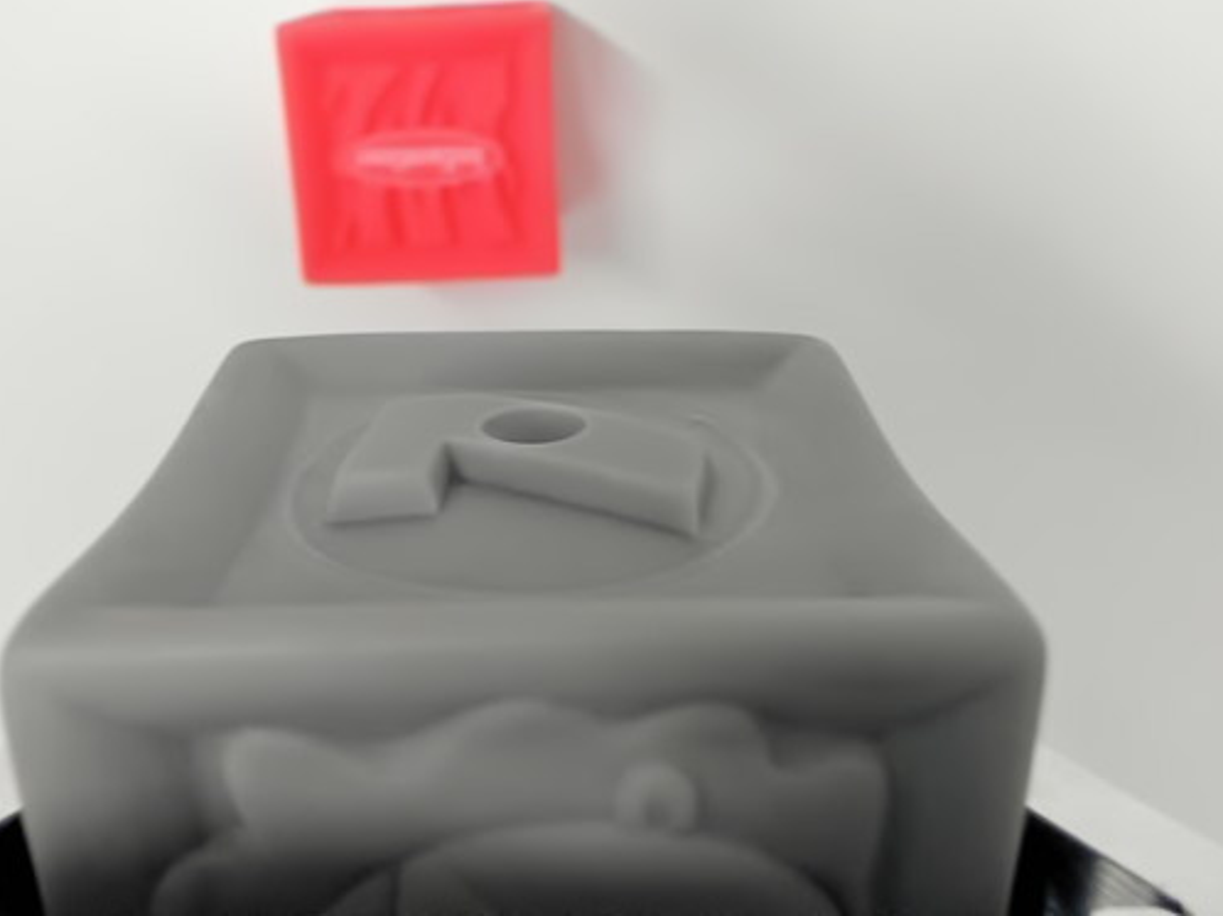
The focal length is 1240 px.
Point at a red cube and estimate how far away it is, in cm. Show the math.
Pixel: (421, 106)
Edge pixels: (413, 7), (425, 279)
Size in pixels = sqrt((425 - 413)^2 + (279 - 7)^2) = 272 px
True size: about 5.5 cm
Distance from the camera = focal length * true size / size in pixels = 1240 * 5.5 / 272 = 25.1 cm
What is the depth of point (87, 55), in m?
0.30
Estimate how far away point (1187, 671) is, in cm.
34.5
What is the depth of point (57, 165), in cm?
30.5
